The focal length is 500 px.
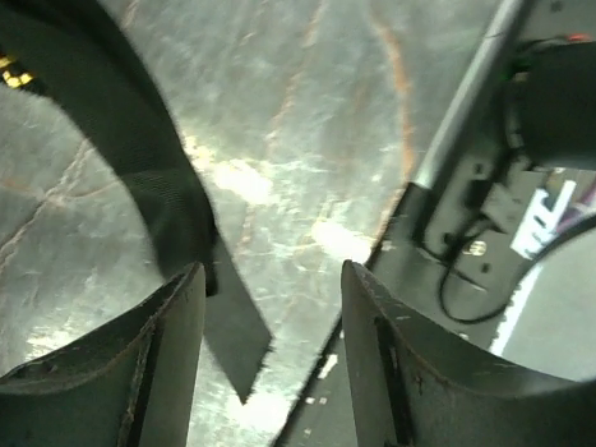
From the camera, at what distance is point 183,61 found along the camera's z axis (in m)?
0.176

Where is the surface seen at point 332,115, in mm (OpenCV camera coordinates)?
(15, -47, 217)

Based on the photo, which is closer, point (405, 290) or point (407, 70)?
point (407, 70)

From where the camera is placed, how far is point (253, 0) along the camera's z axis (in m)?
0.187

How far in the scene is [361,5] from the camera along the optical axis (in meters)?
0.214

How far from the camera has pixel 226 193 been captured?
0.195 metres

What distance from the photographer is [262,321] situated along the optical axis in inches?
8.51

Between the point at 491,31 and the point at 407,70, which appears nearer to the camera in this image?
the point at 407,70

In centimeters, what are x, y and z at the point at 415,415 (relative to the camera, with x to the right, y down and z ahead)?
(1.7, 2.8, 7.3)

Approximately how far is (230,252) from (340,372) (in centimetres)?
8.9

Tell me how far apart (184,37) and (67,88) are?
45 millimetres

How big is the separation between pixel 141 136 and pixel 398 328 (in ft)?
0.388

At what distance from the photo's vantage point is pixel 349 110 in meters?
0.221

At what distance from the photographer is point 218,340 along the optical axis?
206 mm

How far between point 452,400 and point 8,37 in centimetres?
15.6

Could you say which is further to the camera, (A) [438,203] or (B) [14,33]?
(A) [438,203]

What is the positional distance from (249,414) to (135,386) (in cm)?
15.5

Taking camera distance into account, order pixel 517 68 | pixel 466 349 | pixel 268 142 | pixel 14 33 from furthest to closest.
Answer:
pixel 517 68
pixel 268 142
pixel 14 33
pixel 466 349

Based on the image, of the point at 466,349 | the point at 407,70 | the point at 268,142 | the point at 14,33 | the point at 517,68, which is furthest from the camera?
the point at 517,68

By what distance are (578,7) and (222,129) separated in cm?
22.7

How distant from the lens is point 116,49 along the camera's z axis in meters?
0.163

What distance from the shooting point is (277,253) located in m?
0.214

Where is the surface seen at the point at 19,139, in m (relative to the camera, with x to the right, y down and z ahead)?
(-0.088, -0.026, 0.152)
